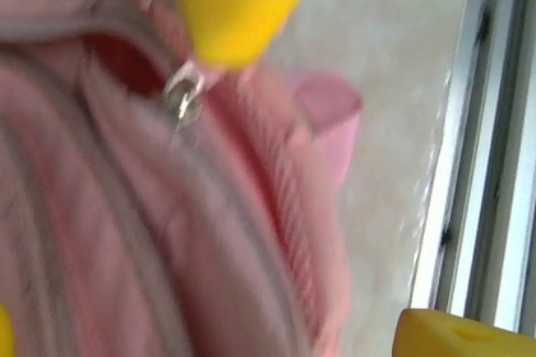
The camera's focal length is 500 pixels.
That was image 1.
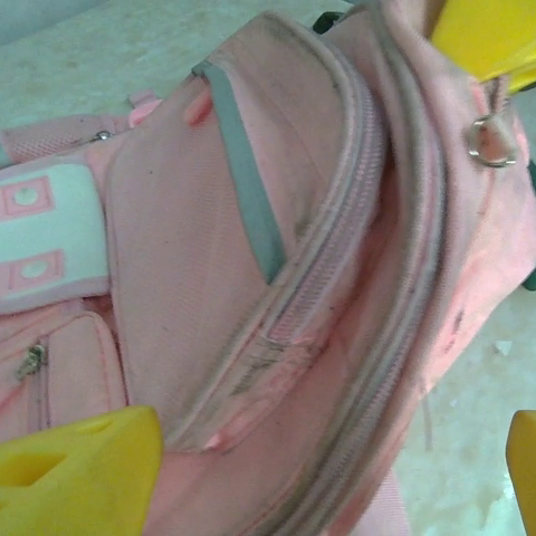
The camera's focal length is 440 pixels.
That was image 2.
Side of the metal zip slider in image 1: left.
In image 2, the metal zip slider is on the left.
